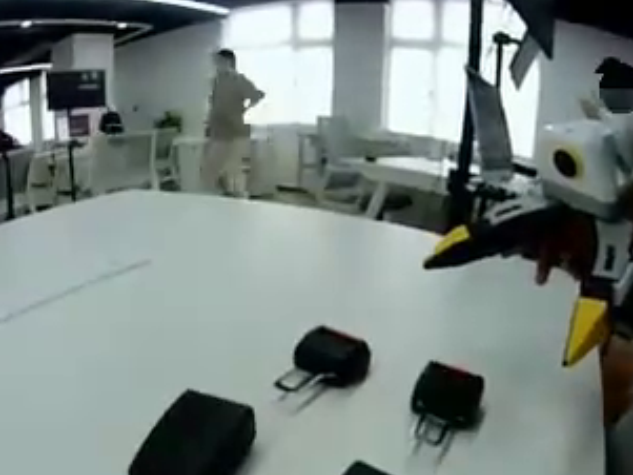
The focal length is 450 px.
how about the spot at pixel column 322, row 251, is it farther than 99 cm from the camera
no
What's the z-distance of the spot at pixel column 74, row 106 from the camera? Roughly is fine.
284 cm
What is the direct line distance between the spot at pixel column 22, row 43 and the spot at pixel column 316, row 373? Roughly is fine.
693 cm
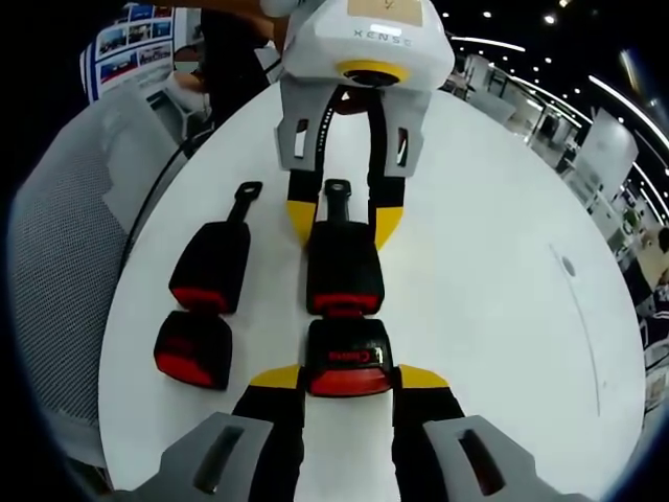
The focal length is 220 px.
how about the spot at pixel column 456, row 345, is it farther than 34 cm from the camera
no
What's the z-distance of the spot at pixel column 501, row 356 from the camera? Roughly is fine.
15 cm
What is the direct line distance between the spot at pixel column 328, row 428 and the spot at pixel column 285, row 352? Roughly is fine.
6 cm
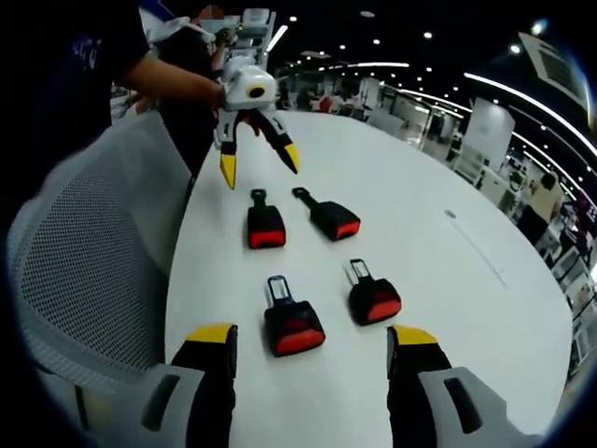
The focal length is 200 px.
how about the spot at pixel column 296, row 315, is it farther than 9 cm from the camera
yes
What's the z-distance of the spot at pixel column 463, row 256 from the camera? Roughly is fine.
31 cm
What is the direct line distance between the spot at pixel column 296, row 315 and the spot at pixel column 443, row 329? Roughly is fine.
20 cm
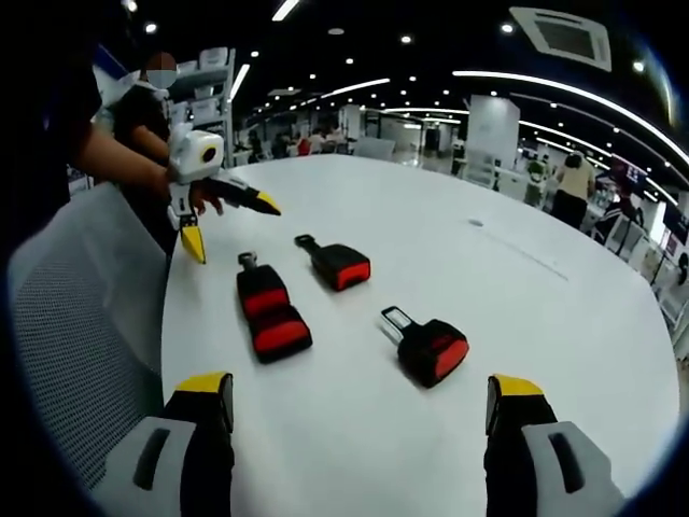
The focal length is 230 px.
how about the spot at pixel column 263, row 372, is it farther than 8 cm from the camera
yes
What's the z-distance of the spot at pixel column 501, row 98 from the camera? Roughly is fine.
302 cm
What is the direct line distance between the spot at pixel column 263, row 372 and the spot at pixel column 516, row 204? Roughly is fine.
102 cm
